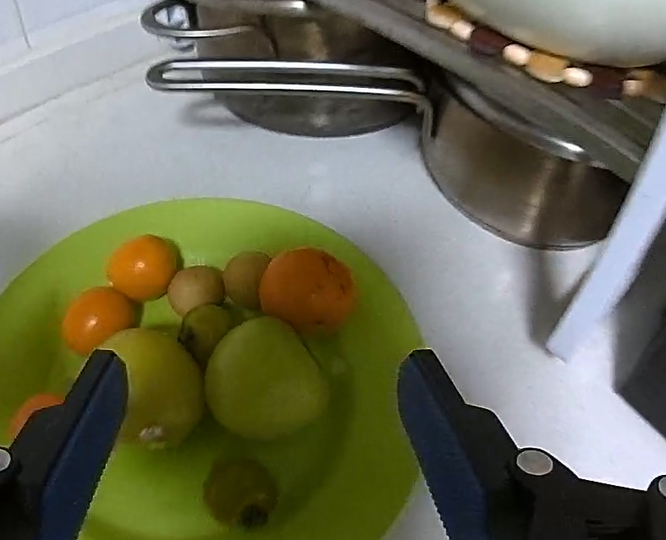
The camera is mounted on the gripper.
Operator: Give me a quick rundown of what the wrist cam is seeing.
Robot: A green plate holding assorted orange, green and brownish fruit sits on a white counter, with the dark gripper fingers over its near side. Behind it are metal pots with handles, partly under a shelf. A row of brown and cream bead-like pieces runs along the shelf at the top right.
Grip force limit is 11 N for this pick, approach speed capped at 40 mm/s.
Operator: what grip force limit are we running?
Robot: 11 N
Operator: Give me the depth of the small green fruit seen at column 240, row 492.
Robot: around 17.8 cm
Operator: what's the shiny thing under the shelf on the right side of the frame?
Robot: a metal pot
